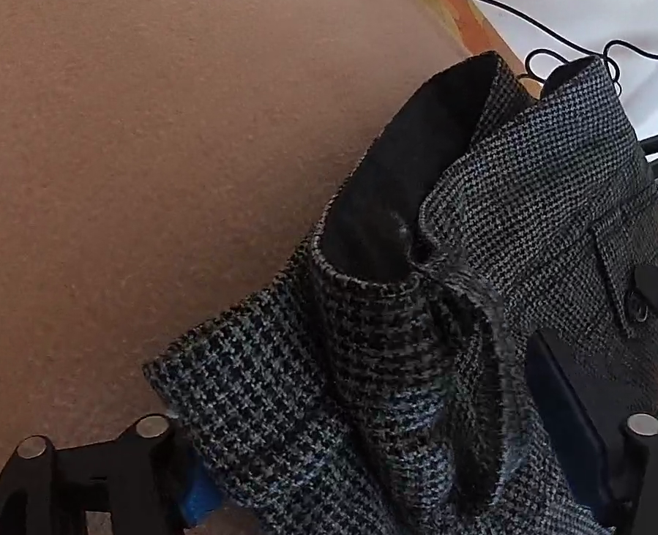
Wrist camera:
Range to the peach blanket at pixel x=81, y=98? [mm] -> Somewhere near 112 millimetres.
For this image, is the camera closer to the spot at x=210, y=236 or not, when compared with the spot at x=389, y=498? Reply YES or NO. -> NO
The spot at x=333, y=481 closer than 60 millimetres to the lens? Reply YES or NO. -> NO
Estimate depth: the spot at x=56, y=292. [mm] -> Looks like 98 millimetres.
